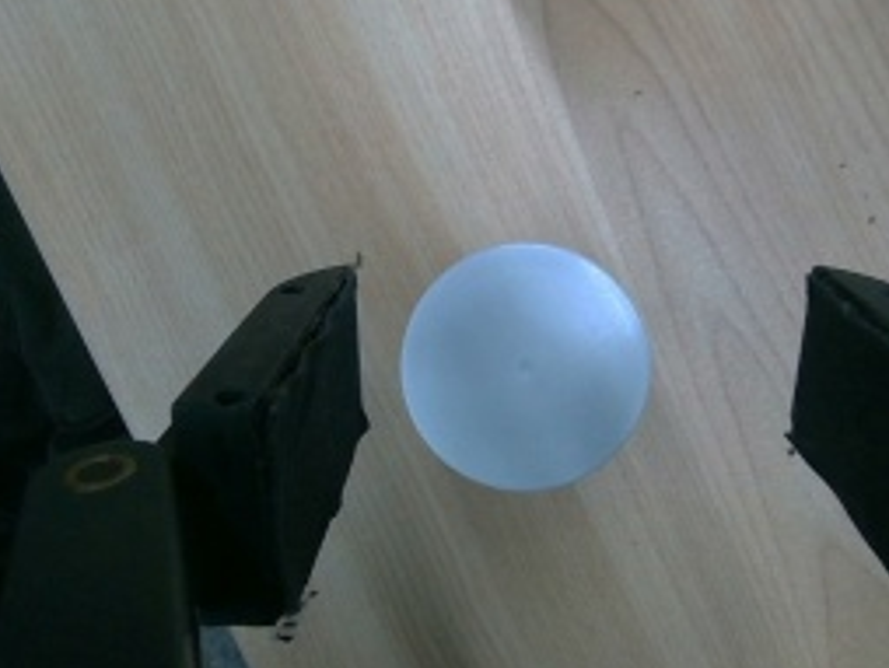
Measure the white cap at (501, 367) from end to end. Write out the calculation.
True size ~ 4.0 cm
Opposite edges: (404, 367), (649, 367)
Size in pixels = 649 - 404 = 245 px
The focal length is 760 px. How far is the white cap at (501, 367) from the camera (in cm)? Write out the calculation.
Depth = focal length * true size / size in pixels = 760 * 4.0 / 245 = 12.4 cm
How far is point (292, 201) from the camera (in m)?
0.173
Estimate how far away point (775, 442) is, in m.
0.174
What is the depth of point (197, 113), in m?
0.173
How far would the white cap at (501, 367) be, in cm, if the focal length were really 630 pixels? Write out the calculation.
Depth = focal length * true size / size in pixels = 630 * 4.0 / 245 = 10.3 cm
